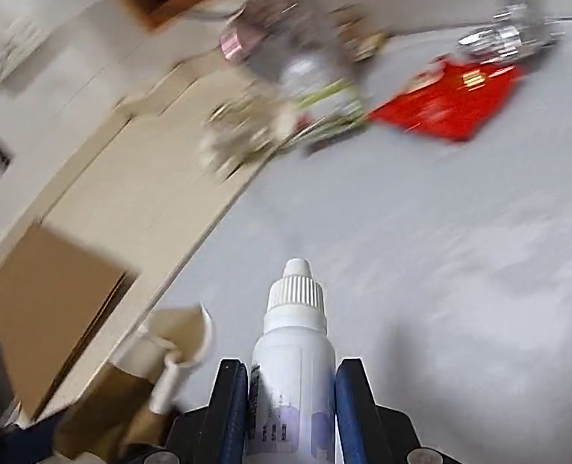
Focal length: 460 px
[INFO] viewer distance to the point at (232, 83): 64 centimetres.
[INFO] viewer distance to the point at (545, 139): 24 centimetres.
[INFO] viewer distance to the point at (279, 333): 13 centimetres.
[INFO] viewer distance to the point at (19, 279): 61 centimetres.
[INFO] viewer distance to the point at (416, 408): 19 centimetres.
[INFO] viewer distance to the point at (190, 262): 37 centimetres.
